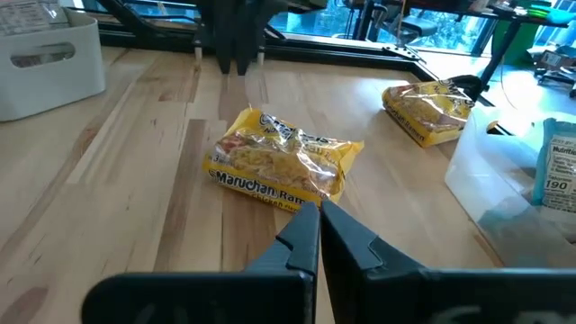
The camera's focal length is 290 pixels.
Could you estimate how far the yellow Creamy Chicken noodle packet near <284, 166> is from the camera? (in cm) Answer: 24.3 centimeters
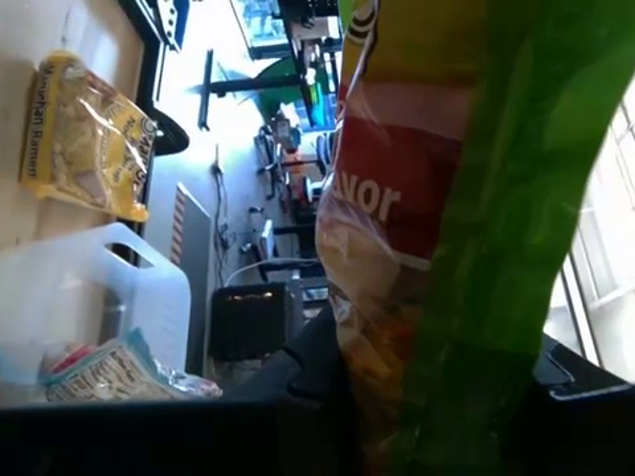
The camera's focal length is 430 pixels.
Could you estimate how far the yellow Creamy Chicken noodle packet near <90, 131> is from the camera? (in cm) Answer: 34.8 centimeters
